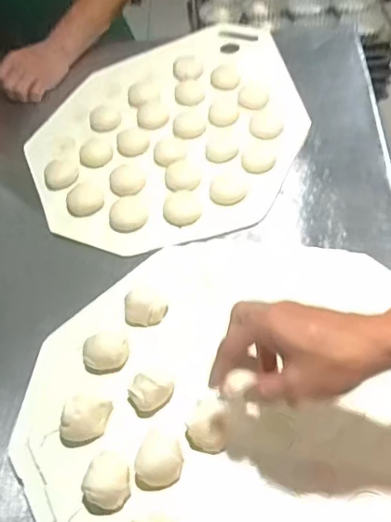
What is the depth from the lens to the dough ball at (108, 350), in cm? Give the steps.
Edges: (82, 352), (129, 352)
Real size parallel to the image plane ≈ 5.1 cm
Size in pixels = 129 − 82 = 47 px
Focal length ≈ 530 px
Distance = focal length × real size / size in pixels = 530 × 5.1 / 47 = 57.5 cm
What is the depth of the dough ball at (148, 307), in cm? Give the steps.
Edges: (124, 307), (168, 307)
Real size parallel to the image plane ≈ 5.0 cm
Size in pixels = 168 − 124 = 44 px
Distance = focal length × real size / size in pixels = 530 × 5.0 / 44 = 60.2 cm
